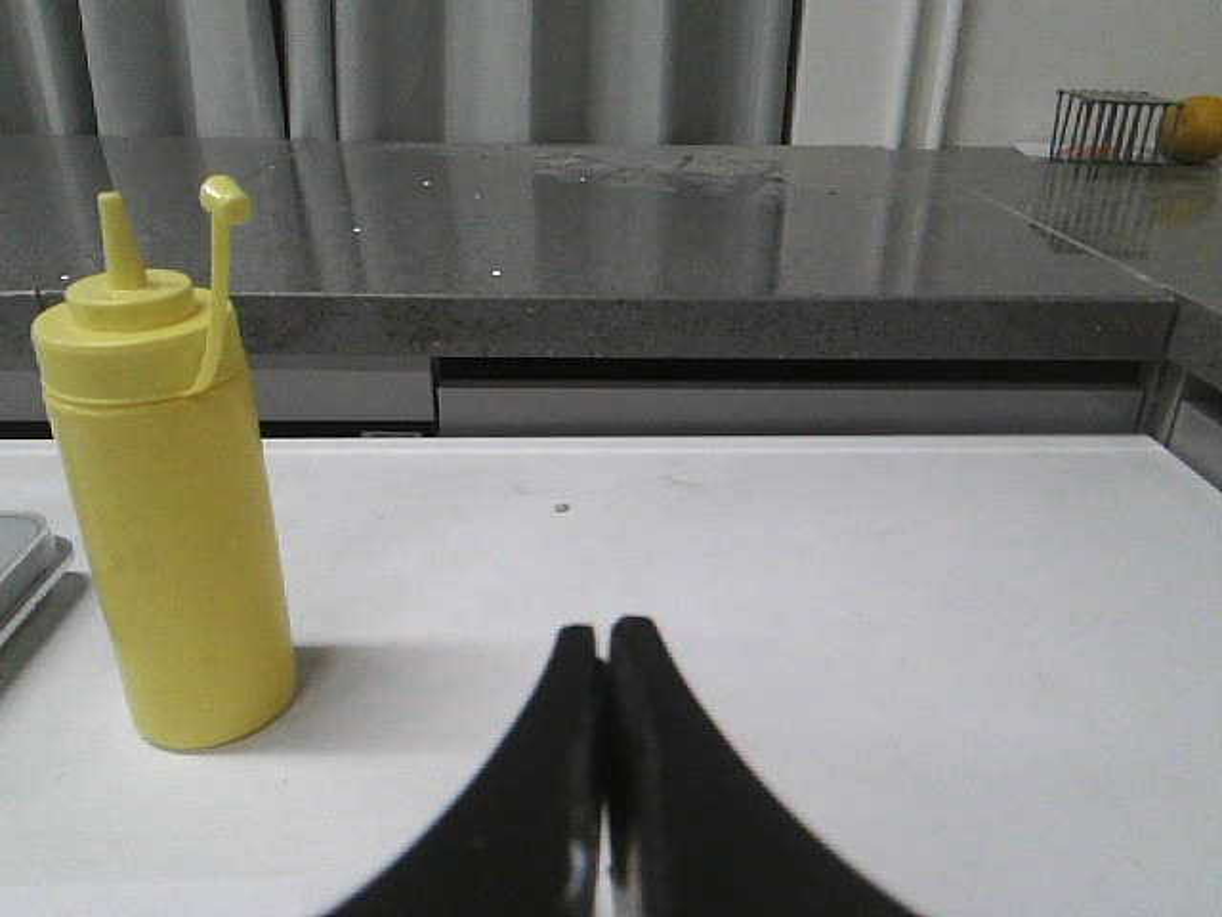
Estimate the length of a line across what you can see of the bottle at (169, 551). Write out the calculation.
Actual size ≈ 17.9 cm
Endpoints: (140, 254), (188, 747)
Size in the image = √((188 - 140)² + (747 - 254)²) = 495 px
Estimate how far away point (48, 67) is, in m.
1.075
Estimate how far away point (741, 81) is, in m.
1.128
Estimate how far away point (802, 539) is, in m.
0.495
